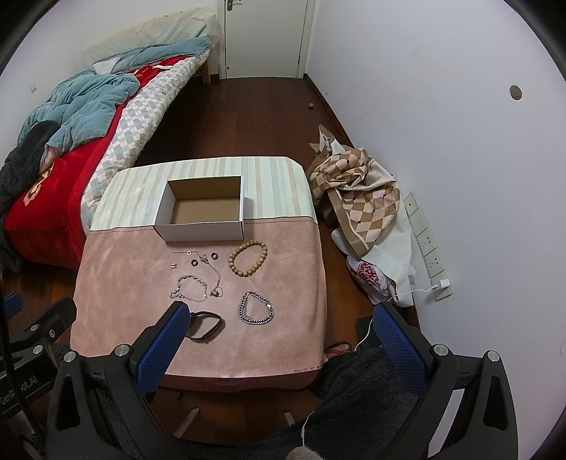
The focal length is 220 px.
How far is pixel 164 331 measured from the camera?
3.06 inches

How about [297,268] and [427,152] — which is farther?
[427,152]

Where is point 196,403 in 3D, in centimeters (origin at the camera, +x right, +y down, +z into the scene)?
(-32.5, 62.1, 61.2)

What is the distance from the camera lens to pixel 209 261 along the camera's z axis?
0.43 meters

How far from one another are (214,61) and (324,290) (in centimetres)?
248.9

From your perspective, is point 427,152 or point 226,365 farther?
point 427,152

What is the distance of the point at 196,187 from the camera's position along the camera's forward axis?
1.525 ft

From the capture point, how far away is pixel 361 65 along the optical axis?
924 mm

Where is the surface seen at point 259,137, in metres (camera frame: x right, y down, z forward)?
(-0.147, -0.690, 1.344)

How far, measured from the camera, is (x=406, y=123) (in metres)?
0.72

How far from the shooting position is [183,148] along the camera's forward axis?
124.9 cm

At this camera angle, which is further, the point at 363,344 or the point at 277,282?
the point at 363,344

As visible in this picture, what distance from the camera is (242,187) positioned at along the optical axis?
1.429 ft

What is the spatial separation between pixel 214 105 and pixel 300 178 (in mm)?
1540

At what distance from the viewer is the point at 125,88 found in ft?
2.10

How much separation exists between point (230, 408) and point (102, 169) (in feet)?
3.11

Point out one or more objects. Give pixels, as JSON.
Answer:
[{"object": "pendant necklace", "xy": [215, 292]}, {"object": "heavy silver chain bracelet", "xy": [257, 308]}]

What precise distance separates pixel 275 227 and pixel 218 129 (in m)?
1.25
